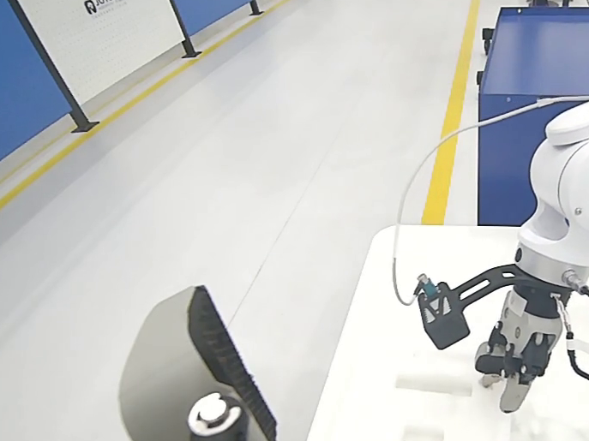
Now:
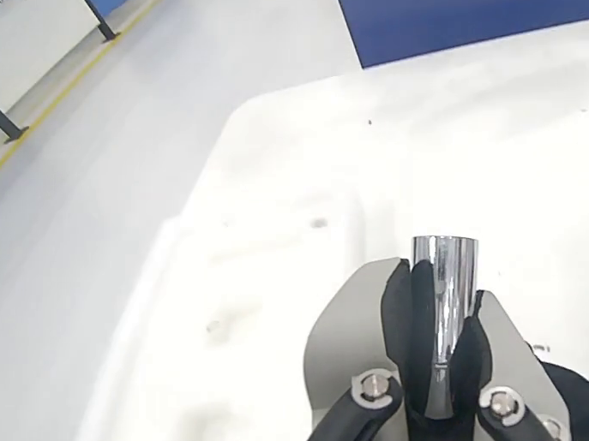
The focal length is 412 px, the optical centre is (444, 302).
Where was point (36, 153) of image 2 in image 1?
[104, 152]
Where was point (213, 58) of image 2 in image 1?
[291, 105]
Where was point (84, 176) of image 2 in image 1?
[152, 189]
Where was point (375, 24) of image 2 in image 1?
[501, 191]
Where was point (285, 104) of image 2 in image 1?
[421, 242]
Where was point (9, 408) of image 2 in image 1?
[47, 405]
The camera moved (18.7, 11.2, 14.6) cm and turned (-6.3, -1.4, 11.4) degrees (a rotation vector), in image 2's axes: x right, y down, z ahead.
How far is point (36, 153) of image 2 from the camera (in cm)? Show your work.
Match in image 1: (104, 152)
Lens distortion: too large to triangulate
Depth ≈ 227.2 cm
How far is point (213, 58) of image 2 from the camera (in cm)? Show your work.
Match in image 1: (291, 105)
Lens distortion: too large to triangulate
Depth ≈ 243.5 cm
